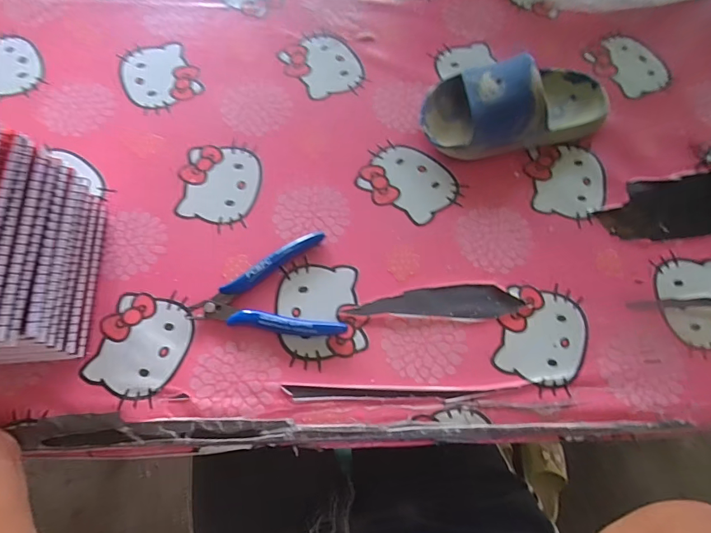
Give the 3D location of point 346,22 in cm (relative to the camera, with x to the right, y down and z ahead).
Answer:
(-0.9, -26.1, 45.0)

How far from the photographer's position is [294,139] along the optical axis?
15.76 inches

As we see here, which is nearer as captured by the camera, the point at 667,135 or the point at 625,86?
the point at 667,135

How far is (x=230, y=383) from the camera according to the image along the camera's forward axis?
322 millimetres

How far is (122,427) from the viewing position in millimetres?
310

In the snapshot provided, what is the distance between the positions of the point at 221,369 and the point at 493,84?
330 mm

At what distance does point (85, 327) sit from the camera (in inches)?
12.84

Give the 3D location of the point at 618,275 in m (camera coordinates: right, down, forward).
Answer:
(0.225, 0.007, 0.360)

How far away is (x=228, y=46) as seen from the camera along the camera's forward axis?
436 mm

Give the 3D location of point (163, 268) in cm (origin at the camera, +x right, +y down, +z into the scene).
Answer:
(-16.2, 0.2, 35.4)

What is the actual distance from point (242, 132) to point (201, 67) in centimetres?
9.3

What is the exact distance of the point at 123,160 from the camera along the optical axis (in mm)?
389

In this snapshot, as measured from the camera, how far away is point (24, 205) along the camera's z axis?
269 millimetres

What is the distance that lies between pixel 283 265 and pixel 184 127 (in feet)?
0.57

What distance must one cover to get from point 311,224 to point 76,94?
10.72 inches

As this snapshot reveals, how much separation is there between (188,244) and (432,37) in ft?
1.09

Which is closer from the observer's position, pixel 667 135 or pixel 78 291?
pixel 78 291

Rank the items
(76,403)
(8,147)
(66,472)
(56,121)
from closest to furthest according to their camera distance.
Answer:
(8,147) → (76,403) → (56,121) → (66,472)

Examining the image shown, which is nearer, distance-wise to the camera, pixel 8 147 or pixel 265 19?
pixel 8 147

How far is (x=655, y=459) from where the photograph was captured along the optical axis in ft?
3.66

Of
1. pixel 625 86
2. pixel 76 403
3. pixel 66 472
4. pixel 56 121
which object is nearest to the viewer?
pixel 76 403

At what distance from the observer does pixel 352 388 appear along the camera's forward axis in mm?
325

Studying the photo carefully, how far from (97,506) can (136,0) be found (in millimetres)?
1139
